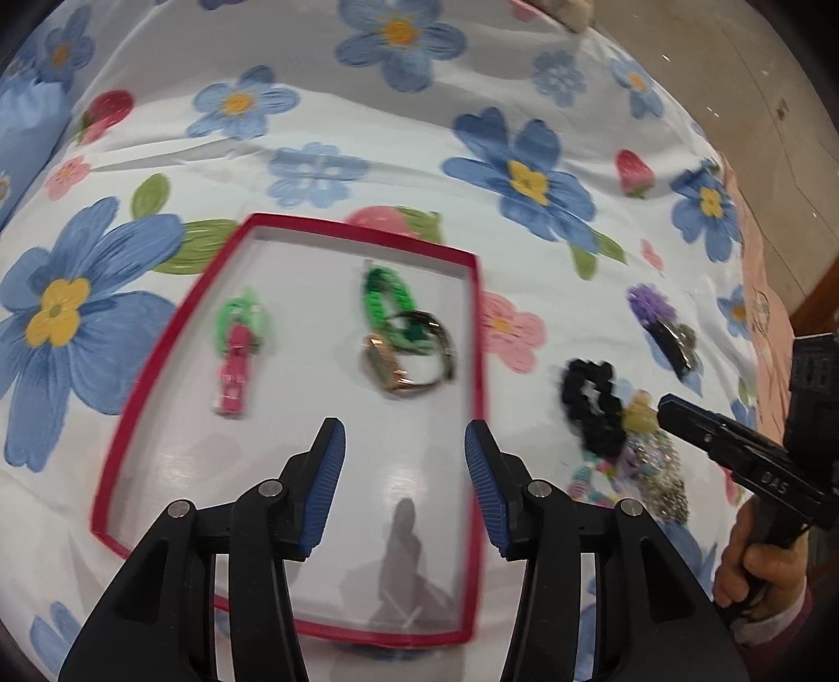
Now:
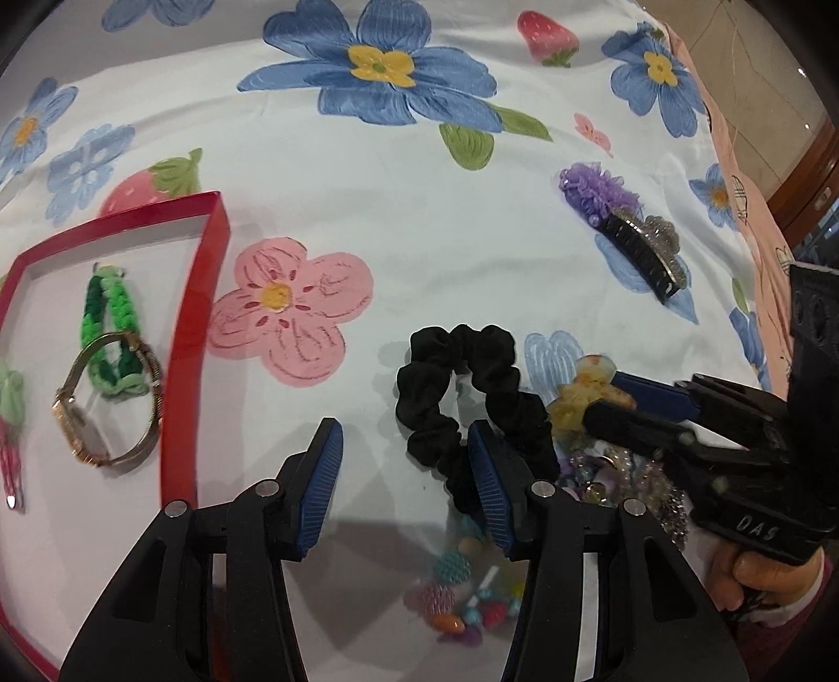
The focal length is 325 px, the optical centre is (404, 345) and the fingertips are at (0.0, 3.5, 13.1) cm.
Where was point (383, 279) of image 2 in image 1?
[550, 332]
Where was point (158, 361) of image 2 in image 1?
[453, 341]
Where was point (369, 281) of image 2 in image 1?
[545, 332]
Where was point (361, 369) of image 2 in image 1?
[543, 373]
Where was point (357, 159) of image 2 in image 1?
[531, 259]
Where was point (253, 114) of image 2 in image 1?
[463, 199]
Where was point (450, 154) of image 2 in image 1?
[575, 268]
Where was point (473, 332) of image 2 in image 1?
[595, 366]
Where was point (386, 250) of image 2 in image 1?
[550, 317]
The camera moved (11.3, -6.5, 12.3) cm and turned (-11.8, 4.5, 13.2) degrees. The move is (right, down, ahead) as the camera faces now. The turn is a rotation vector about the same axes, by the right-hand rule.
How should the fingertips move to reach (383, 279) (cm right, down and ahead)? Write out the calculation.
Match in image 1: (550, 332)
Lens distortion: too large to triangulate
Depth ≈ 15.8 cm
Right of the camera = (x - centre x) * depth / focal length = (383 - 404) * 15.8 / 325 = -1.0 cm
Down from the camera = (y - centre y) * depth / focal length = (279 - 345) * 15.8 / 325 = -3.2 cm
Offset = (right, down, depth) - fingertips = (-1.0, -3.2, 15.8) - (0.0, 3.5, 13.1) = (-1.0, -6.7, 2.7) cm
Is that point where the fingertips would close? no
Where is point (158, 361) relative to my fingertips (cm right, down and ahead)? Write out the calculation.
Match in image 1: (453, 341)
Lens distortion: too large to triangulate
Depth ≈ 12.0 cm
Right of the camera ≈ -11.5 cm
Down from the camera ≈ 0.8 cm
Offset = (right, down, depth) - fingertips = (-11.5, 0.8, 12.0) - (0.0, 3.5, 13.1) = (-11.5, -2.7, -1.1) cm
Is that point where the fingertips would close? no
